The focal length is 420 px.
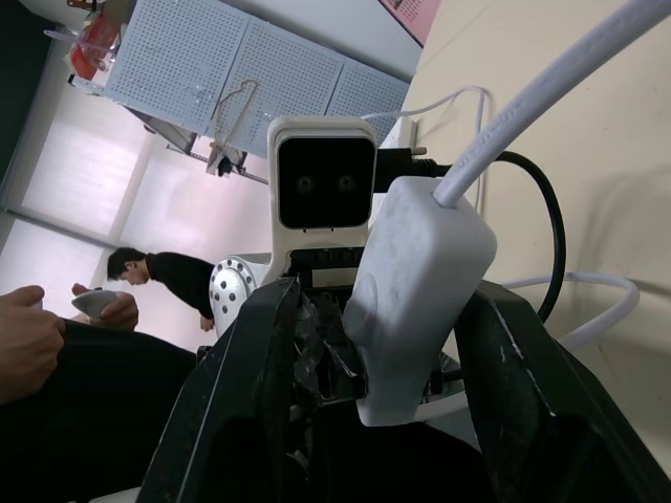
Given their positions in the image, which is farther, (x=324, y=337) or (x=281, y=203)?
(x=281, y=203)

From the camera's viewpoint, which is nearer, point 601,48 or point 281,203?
point 601,48

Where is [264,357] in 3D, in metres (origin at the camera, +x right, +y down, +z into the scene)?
(-0.011, 0.018, 0.069)

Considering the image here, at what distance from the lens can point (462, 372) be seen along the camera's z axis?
0.292 ft

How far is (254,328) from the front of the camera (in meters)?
0.076

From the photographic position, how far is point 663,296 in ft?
0.564

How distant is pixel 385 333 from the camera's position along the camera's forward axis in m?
0.080

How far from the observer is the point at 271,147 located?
163 millimetres

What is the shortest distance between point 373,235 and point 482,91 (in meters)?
0.393

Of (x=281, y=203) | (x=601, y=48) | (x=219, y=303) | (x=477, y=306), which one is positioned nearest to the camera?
(x=601, y=48)

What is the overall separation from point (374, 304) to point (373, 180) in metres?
0.100

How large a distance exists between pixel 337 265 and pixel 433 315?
9.1 cm

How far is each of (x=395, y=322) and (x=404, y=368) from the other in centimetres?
1.3

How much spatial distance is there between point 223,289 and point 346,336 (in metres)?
0.148

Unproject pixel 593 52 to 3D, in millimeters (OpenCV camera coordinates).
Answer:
(38, -29, 60)

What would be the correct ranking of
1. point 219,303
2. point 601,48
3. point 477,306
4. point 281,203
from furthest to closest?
1. point 219,303
2. point 281,203
3. point 477,306
4. point 601,48

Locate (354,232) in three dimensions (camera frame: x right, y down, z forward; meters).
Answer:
(0.011, -0.008, 0.185)

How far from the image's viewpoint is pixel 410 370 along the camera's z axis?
0.277ft

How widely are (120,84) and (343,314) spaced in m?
1.560

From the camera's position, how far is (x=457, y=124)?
1.522 feet

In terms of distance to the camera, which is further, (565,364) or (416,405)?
(416,405)

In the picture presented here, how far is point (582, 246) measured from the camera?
8.85 inches

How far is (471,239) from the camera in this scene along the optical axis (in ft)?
0.223
